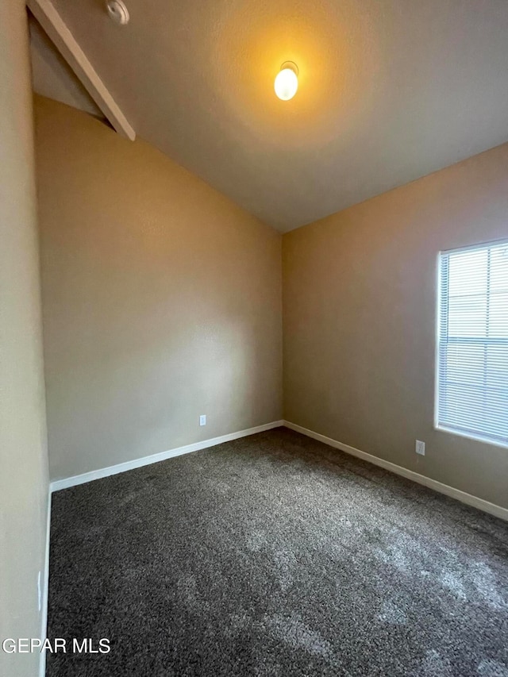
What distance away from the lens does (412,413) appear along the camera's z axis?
2.72 metres

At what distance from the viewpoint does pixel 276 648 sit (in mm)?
1317

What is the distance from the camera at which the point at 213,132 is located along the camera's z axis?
8.59ft

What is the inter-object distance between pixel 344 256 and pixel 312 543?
272 cm

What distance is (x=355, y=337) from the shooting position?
126 inches

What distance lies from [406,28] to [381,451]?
3210mm

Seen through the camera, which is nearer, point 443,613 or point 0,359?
point 0,359

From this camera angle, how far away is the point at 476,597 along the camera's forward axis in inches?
61.7

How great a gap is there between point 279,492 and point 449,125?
314 cm

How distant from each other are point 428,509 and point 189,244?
3379 millimetres

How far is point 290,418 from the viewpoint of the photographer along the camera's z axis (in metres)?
4.14

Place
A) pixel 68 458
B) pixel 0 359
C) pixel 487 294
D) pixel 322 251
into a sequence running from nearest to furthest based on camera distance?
pixel 0 359 < pixel 487 294 < pixel 68 458 < pixel 322 251

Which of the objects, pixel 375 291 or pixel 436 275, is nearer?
pixel 436 275

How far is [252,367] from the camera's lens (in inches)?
154

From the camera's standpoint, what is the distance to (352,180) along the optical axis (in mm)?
2809

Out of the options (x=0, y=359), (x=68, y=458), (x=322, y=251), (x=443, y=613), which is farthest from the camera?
(x=322, y=251)

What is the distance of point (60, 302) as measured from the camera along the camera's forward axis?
2662 millimetres

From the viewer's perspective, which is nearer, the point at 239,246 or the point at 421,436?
the point at 421,436

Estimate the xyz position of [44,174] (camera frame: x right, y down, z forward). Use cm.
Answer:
(-184, -145, 258)

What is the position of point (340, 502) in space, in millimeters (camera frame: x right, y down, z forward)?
(715, 1364, 2426)

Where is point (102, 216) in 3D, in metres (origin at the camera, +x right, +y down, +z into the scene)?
(-1.46, -1.18, 2.83)

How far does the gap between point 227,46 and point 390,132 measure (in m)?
1.30

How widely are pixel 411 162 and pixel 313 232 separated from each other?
4.40ft
